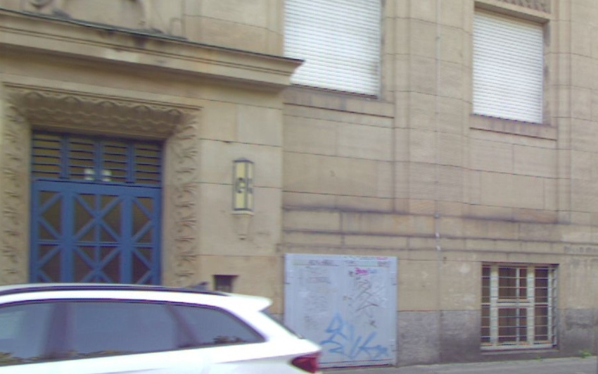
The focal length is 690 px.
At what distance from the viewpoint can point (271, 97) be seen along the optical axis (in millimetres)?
9740

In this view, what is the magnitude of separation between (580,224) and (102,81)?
8.32 metres

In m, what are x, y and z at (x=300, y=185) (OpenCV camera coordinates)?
(0.04, -0.01, 10.09)

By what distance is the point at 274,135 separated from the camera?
9.69m

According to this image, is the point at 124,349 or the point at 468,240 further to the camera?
the point at 468,240

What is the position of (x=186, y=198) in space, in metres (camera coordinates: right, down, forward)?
(-1.45, 0.16, 9.17)

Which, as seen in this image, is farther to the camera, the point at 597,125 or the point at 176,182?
the point at 597,125

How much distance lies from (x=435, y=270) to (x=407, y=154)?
1.78 metres

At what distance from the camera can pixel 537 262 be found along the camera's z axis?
11.6m

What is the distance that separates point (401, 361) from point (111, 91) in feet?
17.7

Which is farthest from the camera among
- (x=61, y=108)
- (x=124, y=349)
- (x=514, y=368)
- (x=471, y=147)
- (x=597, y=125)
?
(x=597, y=125)

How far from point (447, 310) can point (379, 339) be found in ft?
4.33

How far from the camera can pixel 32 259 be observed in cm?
897

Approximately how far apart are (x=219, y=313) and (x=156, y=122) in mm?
4761

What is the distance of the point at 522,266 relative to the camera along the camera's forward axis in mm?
11525

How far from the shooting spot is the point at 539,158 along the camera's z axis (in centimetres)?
1203

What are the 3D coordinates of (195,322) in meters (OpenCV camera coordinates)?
(-0.73, 0.92, 4.88)

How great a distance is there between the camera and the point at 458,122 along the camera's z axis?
1123cm

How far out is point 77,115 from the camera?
9.01 meters

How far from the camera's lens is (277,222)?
9665mm

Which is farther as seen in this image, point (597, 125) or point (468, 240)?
point (597, 125)

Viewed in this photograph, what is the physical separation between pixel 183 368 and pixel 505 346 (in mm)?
7816

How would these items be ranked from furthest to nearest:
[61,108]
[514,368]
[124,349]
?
1. [514,368]
2. [61,108]
3. [124,349]
